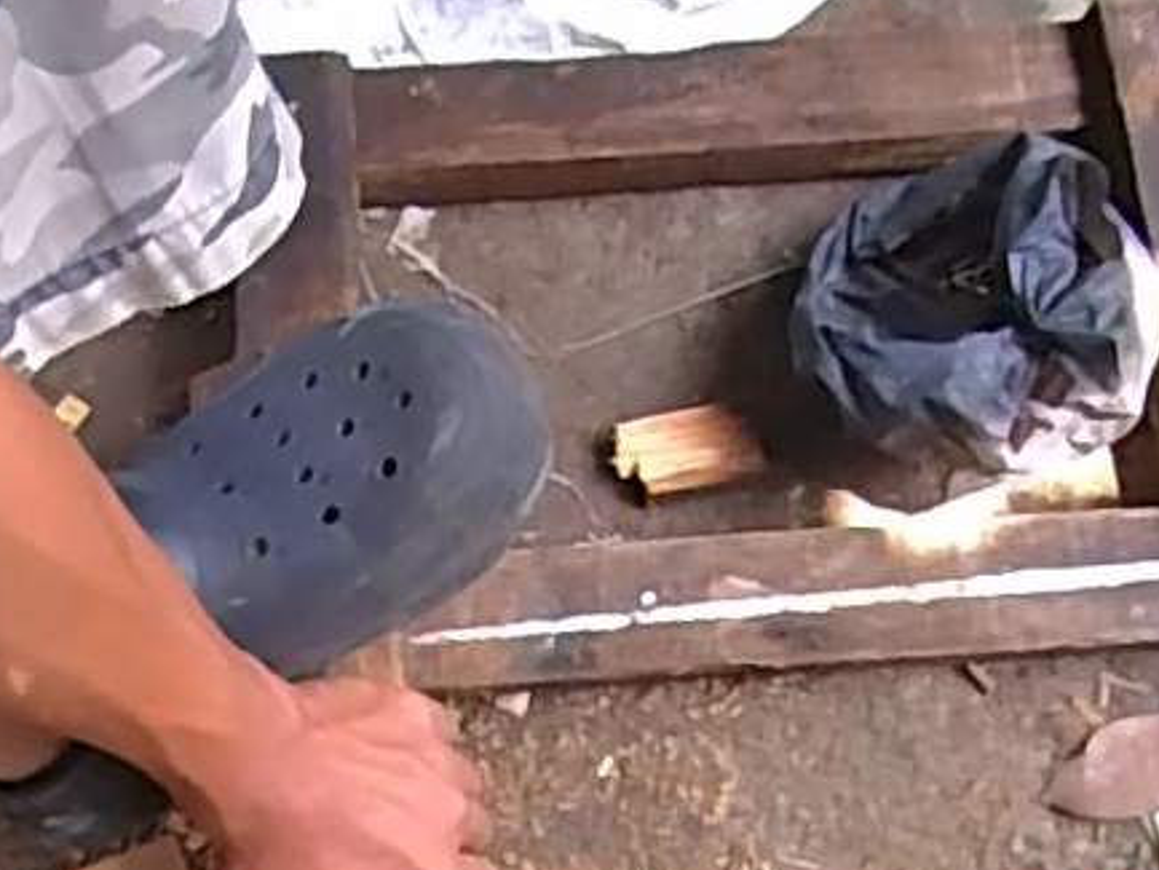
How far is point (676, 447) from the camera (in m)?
0.759
